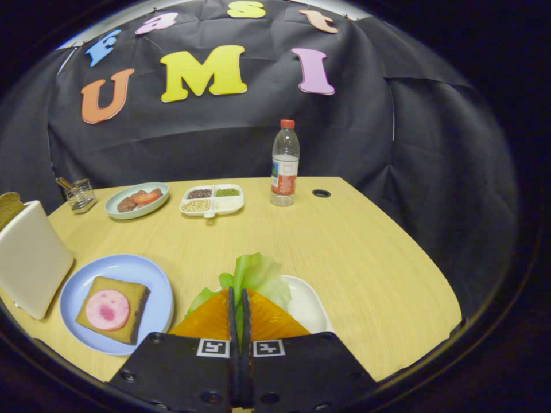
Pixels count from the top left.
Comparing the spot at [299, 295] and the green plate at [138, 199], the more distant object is the green plate at [138, 199].
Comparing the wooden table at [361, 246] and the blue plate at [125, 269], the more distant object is the wooden table.
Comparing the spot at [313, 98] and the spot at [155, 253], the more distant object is the spot at [313, 98].
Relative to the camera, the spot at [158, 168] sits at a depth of 649 mm.
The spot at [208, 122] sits 623 mm from the camera.
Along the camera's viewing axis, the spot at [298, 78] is 580 mm out.
